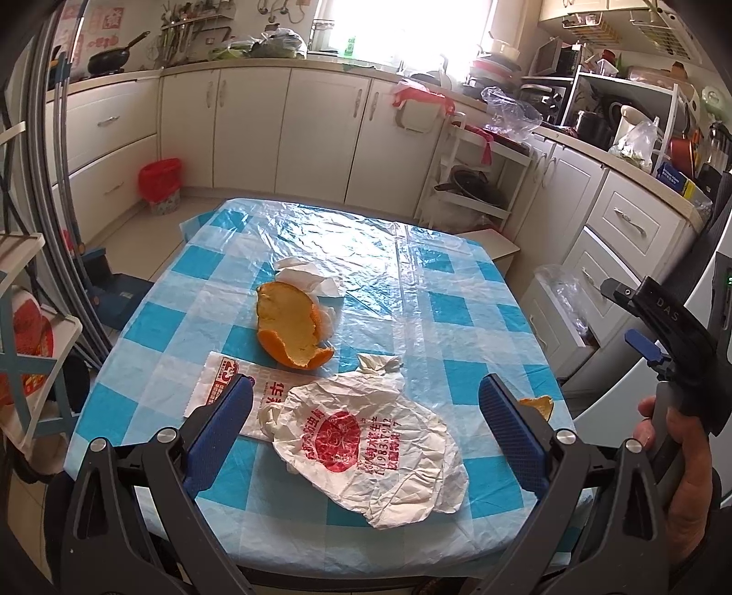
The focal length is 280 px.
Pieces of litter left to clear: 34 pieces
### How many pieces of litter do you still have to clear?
You still have 34 pieces of litter to clear.

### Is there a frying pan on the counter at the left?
Yes, a dark frying pan is on the counter at the left.

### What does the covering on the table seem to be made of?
It seems to be made of thin, shiny plastic.

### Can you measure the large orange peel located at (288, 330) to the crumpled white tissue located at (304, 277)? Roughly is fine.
roughly 2 inches

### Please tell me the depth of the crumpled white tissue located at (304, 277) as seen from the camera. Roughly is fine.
roughly 11 inches

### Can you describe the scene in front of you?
You are in a kitchen, facing a table with some litter on it, including peel and crumpled paper. Light-coloured cabinets and a cluttered countertop run around the room, with a bright window at the back. A person's hand is visible on the right, holding a dark handle.

